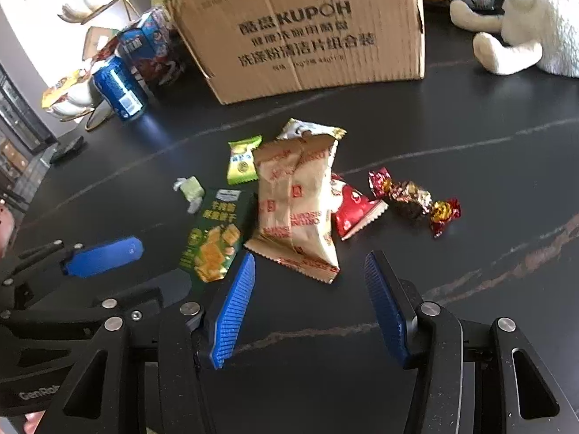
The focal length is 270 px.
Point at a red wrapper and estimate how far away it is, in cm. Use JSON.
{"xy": [358, 210], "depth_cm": 16.4}
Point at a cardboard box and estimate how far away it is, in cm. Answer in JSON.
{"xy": [328, 9], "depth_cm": 19.6}
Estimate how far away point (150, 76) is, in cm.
38.5
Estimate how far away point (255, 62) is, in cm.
25.2
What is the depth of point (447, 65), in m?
0.253
